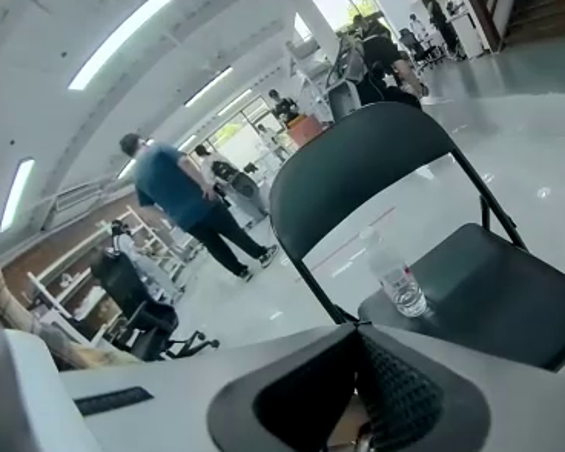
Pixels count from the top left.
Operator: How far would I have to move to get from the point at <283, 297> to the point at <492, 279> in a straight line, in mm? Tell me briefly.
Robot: The distance is about 1610 millimeters.
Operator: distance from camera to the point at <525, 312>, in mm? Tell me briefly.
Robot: 237 millimeters from the camera.
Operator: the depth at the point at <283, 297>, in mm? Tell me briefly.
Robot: I'd estimate 1824 millimeters.
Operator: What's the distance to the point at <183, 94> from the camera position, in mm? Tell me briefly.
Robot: 3860 millimeters, roughly.
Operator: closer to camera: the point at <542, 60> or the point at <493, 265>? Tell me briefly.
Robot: Should be the point at <493, 265>.
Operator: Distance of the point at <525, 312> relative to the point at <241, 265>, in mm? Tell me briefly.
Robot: The distance is about 2511 millimeters.
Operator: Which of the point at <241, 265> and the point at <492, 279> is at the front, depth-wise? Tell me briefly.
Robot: The nearer one is the point at <492, 279>.
